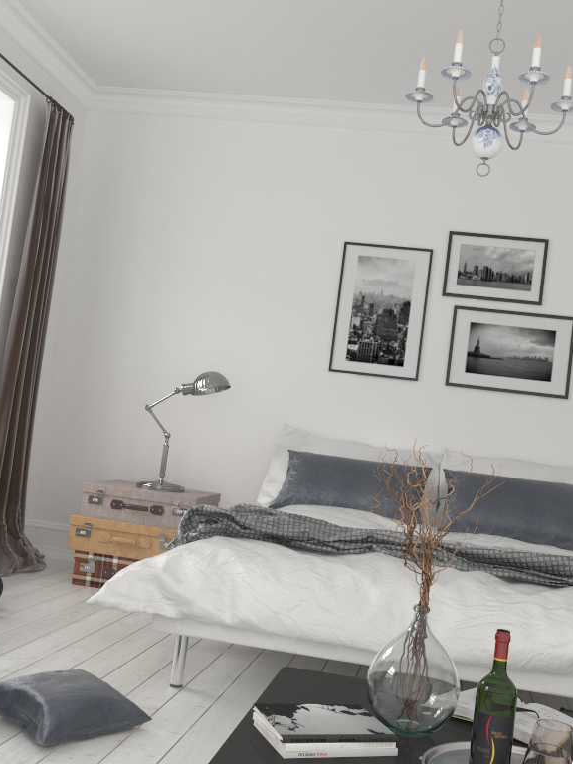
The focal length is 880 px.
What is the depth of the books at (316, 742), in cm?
188.6
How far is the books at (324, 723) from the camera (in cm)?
189.4
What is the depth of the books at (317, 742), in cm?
188.6
